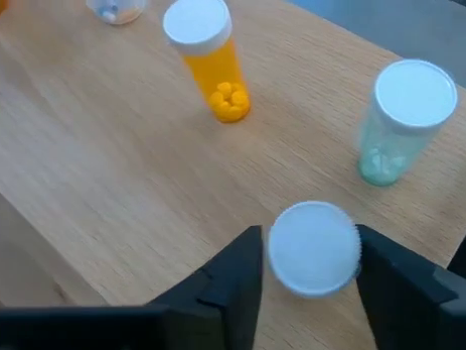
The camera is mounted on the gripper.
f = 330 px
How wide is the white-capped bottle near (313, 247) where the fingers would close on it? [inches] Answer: About 1 in.
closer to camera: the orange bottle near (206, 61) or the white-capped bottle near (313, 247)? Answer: The white-capped bottle.
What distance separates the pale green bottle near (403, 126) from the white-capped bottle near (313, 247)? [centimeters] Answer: About 5 cm.
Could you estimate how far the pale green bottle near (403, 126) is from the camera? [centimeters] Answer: About 10 cm.
